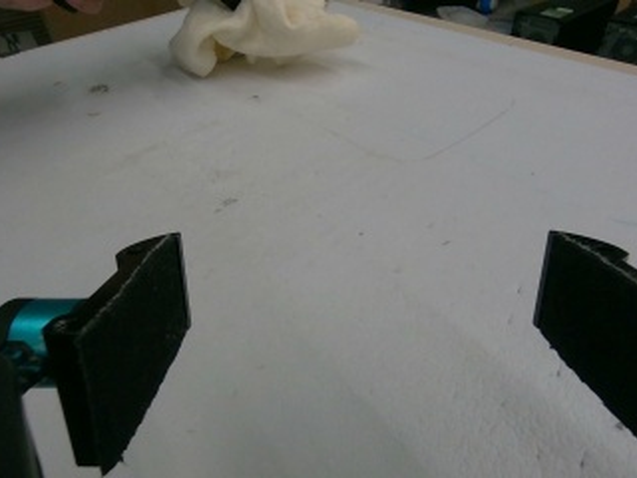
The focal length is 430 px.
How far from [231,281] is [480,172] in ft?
0.546

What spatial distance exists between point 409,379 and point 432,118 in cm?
21.9

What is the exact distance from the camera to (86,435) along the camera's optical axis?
0.221ft

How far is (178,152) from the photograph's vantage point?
0.306 metres

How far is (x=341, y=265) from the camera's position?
0.707 feet

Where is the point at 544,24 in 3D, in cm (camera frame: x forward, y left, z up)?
(149.4, -78.4, 74.3)

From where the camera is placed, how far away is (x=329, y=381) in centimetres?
17.0

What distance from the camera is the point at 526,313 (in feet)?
0.620

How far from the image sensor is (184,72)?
0.418 m

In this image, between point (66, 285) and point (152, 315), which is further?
point (66, 285)

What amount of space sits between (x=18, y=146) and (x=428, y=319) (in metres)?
0.328

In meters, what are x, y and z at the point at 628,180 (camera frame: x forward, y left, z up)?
(0.256, -0.184, 0.035)

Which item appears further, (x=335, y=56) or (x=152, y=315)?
(x=335, y=56)

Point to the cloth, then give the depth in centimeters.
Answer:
[263, 30], 37.7 centimeters

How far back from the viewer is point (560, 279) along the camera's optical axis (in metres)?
0.094

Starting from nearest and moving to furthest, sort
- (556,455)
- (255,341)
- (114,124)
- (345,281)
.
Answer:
(556,455) < (255,341) < (345,281) < (114,124)

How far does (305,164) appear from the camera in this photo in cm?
28.5

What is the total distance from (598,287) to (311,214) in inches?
6.93
